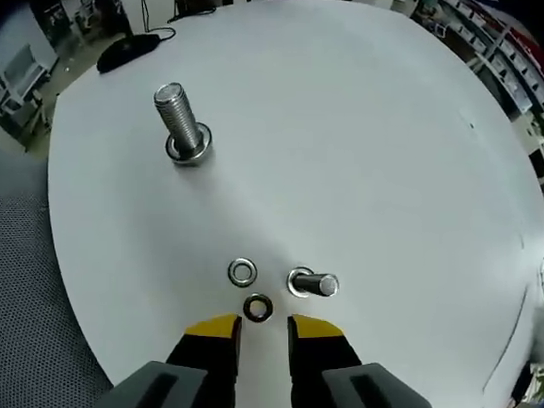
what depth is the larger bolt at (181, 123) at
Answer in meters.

About 0.115m.

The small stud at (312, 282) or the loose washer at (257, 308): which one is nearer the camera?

The nearer one is the small stud.

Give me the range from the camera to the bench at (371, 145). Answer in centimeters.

I'd say 16.0cm.

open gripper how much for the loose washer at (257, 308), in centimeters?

Just about 1.9cm.

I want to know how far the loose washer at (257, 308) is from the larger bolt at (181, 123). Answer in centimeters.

It's about 12.7cm.

